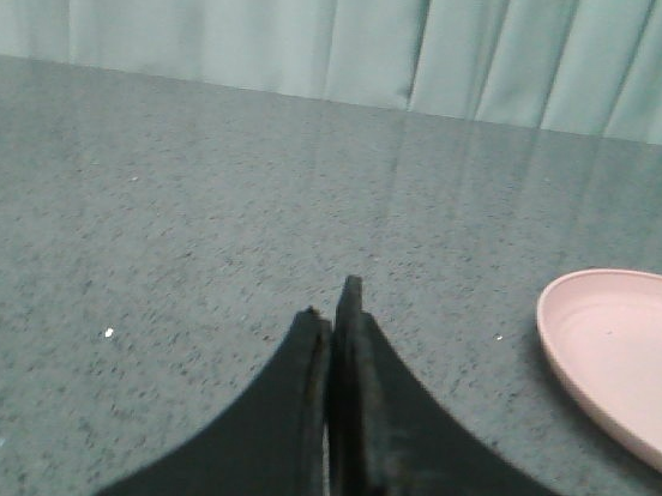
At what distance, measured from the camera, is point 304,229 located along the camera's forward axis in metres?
0.451

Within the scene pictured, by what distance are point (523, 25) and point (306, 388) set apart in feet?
2.509

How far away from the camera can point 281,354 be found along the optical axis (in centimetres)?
10.3

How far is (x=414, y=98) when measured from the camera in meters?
0.782

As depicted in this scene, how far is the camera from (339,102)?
30.54 inches

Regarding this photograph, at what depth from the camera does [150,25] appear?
71.7 centimetres

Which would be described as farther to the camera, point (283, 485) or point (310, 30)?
point (310, 30)

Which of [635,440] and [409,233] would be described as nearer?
[635,440]

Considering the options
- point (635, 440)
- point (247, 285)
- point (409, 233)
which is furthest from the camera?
point (409, 233)

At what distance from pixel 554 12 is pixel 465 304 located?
0.523 metres

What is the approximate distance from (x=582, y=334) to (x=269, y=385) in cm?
33.0

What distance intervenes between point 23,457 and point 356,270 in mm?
228

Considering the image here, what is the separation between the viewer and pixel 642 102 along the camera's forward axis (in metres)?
0.808

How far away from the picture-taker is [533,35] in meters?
0.751

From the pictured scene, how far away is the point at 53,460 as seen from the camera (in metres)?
0.248

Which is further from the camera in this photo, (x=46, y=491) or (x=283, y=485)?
(x=46, y=491)

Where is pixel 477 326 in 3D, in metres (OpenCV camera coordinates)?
(0.092, 0.049, 0.371)

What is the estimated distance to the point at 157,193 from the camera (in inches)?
18.33

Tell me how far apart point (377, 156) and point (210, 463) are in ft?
1.865

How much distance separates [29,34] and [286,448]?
2.600 ft

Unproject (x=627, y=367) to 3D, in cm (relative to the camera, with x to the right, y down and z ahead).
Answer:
(17.6, 7.1, 35.3)

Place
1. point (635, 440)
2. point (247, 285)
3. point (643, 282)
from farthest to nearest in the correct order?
point (643, 282)
point (247, 285)
point (635, 440)

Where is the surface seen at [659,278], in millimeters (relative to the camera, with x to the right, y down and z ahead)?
(228, 21, 410)
